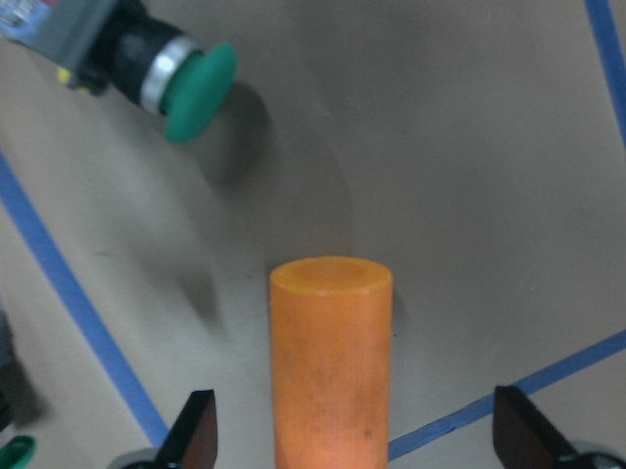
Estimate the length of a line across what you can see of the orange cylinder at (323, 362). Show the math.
True size ≈ 4.4 cm
Endpoints: (272, 362), (389, 362)
Apparent size = 389 − 272 = 117 px
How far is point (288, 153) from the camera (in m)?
0.182
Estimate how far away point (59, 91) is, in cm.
16.8
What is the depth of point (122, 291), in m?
0.186
